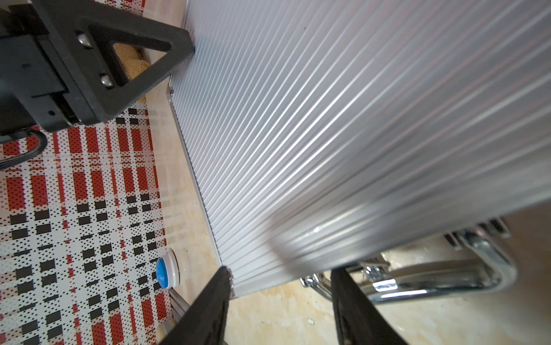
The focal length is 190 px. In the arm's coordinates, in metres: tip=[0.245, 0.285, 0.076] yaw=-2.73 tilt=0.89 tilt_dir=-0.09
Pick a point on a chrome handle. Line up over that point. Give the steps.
Chrome handle: pixel (447, 280)
Going straight down, the gripper lands at: (289, 273)
Error right in the picture ≈ 0.057 m
Error up in the picture ≈ 0.001 m
Picture right, in the arm's axes = (cos(yaw), sin(yaw)) = (cos(-2.73), sin(-2.73)) = (-0.916, -0.400)
Picture up, in the arm's axes = (-sin(yaw), cos(yaw)) = (0.400, -0.916)
Move = error right × picture right + error up × picture up = 0.057 × (-0.916, -0.400) + 0.001 × (0.400, -0.916) = (-0.052, -0.024) m
Target = tip + move = (0.245, 0.285) + (-0.052, -0.024) = (0.193, 0.261) m
Length of the move = √((-0.052)² + (-0.024)²) = 0.057 m
Lined up to begin with (within 0.02 m)? 0.057 ≥ 0.02, so no
